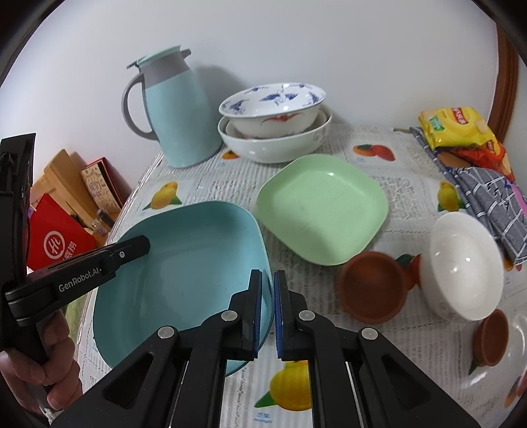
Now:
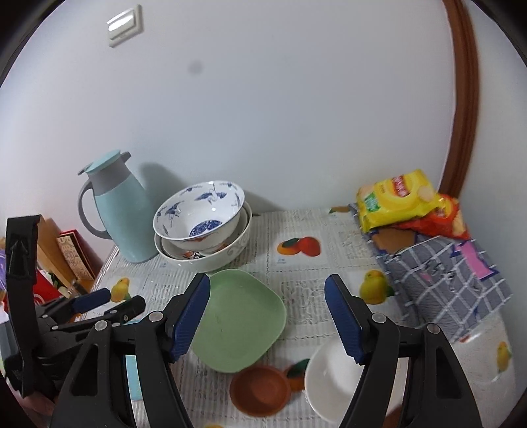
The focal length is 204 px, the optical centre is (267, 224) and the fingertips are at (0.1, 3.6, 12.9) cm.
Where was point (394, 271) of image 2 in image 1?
[465, 182]
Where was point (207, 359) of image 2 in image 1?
[299, 251]
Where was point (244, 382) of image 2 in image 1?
[353, 275]
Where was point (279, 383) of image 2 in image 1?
[391, 276]
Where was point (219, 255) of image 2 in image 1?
[304, 138]
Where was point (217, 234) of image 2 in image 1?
[303, 117]
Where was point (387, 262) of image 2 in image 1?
[456, 176]
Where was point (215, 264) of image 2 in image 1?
[295, 153]
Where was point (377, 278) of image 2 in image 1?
[449, 188]
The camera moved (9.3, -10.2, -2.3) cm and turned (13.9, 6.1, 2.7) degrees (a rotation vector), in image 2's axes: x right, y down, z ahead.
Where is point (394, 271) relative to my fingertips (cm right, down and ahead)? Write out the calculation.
Match in image 1: (465, 182)
Lens distortion: too large to triangulate
Estimated depth ≈ 27.1 cm
Right of the camera ≈ 20.0 cm
Down from the camera ≈ 7.4 cm
From the fingertips = (right, down, depth) - fingertips = (20.0, 7.4, 27.1) - (0.1, 3.6, 12.9) = (19.9, 3.8, 14.2) cm
Would the fingertips close on that exact spot? no
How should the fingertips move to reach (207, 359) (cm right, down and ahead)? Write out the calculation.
Match in image 1: (299, 251)
Lens distortion: too large to triangulate
Estimated depth ≈ 21.9 cm
Right of the camera ≈ -8.0 cm
Down from the camera ≈ 18.0 cm
From the fingertips = (right, down, depth) - fingertips = (-8.0, 18.0, 21.9) - (0.1, 3.6, 12.9) = (-8.1, 14.4, 9.0) cm
Would the fingertips close on that exact spot? no
